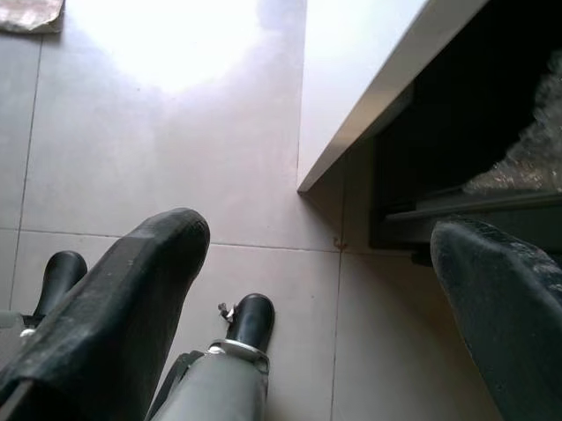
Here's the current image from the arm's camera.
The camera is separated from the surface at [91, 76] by 67 centimeters.
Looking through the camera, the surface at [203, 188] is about 67 centimeters away.
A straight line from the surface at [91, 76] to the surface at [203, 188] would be 30 centimeters long.
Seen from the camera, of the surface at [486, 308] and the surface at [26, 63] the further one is the surface at [26, 63].
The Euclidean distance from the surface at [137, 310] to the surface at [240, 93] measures 66 centimeters.
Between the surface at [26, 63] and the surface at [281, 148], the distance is 51 centimeters.
